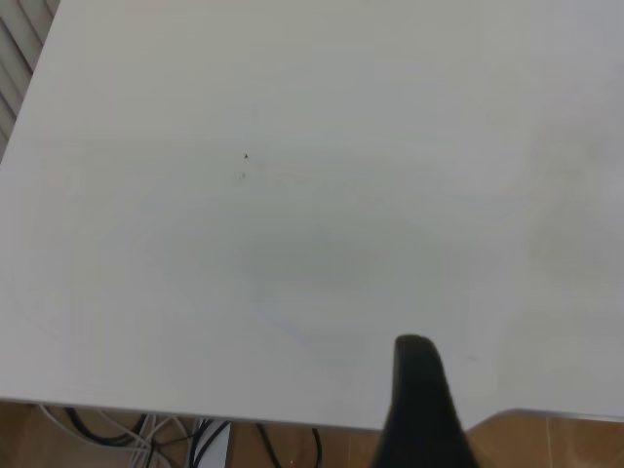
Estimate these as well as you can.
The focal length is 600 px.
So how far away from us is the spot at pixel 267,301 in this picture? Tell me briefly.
Roughly 50.5 cm from the viewpoint.
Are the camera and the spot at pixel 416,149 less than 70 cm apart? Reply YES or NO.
YES
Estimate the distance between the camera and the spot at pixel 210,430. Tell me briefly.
Roughly 166.7 cm from the viewpoint.
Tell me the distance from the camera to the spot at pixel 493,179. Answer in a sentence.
The camera is 56.3 cm from the spot at pixel 493,179.
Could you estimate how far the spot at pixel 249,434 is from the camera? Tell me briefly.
Looks like 166.8 cm.
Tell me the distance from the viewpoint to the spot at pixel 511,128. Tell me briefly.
Somewhere near 59.0 cm.
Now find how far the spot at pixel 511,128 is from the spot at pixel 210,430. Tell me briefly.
Somewhere around 134.5 cm.
